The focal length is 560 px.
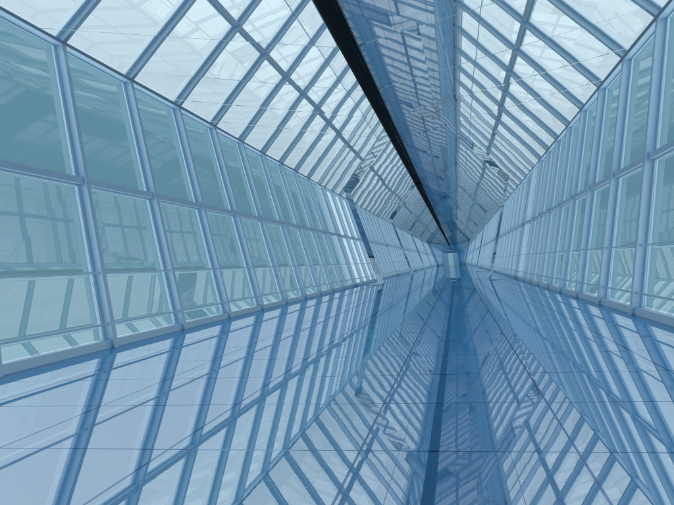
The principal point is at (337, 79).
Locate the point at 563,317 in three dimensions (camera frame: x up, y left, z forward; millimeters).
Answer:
(-3424, -3237, 7979)

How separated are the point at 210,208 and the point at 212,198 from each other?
73.0 feet

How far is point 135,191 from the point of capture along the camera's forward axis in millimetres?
9413

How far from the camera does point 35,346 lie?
38.4 meters

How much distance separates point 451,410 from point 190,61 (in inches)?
264

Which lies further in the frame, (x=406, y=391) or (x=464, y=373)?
(x=464, y=373)

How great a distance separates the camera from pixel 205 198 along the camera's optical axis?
1330 inches

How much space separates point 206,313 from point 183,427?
2968 cm

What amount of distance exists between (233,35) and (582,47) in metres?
6.08

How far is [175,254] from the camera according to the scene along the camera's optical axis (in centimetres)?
3316

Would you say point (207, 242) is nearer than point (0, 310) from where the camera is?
Yes

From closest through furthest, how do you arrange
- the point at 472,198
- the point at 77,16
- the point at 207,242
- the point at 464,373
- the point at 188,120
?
the point at 464,373 → the point at 77,16 → the point at 207,242 → the point at 472,198 → the point at 188,120

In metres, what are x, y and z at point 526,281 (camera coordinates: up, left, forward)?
(-7.36, -6.89, 20.29)

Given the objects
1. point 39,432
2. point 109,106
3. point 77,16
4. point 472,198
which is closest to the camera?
point 39,432

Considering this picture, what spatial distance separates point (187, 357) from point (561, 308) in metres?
6.48

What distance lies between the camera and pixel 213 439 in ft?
9.92

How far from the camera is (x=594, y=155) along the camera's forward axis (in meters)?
12.4

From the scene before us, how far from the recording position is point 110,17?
291 inches

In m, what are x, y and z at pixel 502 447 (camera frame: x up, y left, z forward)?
(-1.76, -0.79, 2.66)

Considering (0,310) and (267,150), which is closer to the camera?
(267,150)

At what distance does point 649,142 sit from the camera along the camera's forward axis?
28.2 feet

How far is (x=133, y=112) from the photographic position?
1056 cm

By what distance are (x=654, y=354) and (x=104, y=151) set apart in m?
41.8
